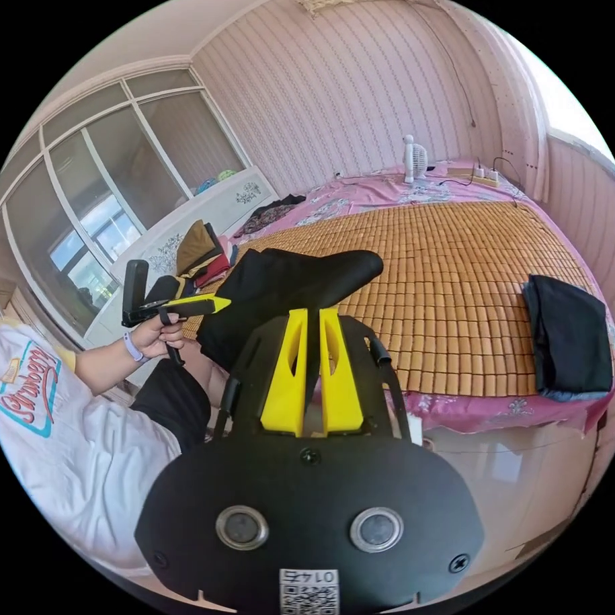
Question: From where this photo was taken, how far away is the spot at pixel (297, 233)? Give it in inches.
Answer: About 43.3 inches.

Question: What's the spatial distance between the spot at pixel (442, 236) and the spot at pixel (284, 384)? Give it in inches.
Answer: Around 29.2 inches.

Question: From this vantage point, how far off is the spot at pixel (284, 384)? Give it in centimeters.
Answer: The depth is 7.1 centimeters.

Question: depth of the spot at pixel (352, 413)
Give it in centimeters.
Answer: I'd say 6.0 centimeters.

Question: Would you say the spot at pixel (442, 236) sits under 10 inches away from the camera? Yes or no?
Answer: no

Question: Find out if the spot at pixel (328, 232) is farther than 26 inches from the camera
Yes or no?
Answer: yes

